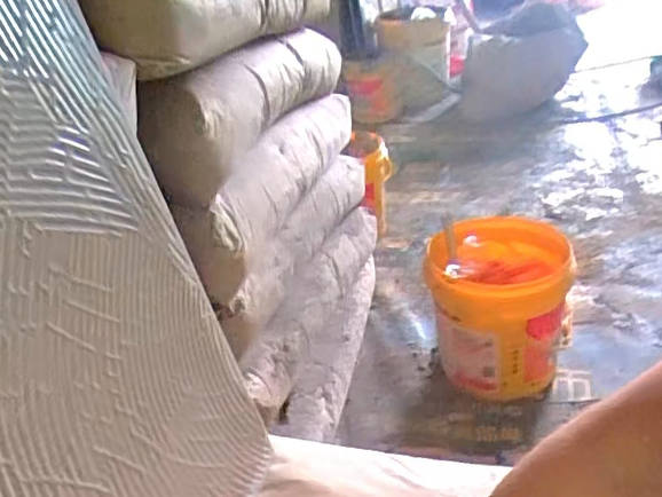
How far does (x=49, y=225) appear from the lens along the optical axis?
1.404 ft

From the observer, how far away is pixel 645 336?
1.217 meters

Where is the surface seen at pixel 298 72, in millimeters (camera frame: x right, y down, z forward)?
(-47, -253, 917)

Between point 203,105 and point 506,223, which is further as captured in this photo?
point 506,223

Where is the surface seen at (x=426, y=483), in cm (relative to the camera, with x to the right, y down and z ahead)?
(10.0, 24.6, 66.7)

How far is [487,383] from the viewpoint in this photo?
42.74 inches

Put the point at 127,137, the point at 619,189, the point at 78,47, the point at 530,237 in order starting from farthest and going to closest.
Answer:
the point at 619,189
the point at 530,237
the point at 127,137
the point at 78,47

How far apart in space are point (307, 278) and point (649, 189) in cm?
116.9

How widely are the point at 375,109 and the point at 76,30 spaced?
75.76 inches

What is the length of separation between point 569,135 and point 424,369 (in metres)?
1.313

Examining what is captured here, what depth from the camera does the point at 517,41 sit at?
251.6cm

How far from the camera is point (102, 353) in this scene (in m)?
0.470

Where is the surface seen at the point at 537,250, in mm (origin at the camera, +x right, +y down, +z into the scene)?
(372, 3, 1148)

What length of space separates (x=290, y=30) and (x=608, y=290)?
34.25 inches

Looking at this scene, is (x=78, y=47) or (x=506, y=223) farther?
(x=506, y=223)

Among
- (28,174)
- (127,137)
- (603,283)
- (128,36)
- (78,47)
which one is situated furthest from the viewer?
(603,283)

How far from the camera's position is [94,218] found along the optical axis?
0.467 m

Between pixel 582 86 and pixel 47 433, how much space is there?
262.3cm

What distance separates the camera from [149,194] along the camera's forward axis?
0.531 m

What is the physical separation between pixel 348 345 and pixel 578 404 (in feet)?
1.340

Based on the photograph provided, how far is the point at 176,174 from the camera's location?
68.2 cm

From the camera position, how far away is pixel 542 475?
0.371 meters

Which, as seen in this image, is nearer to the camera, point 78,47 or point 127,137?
point 78,47
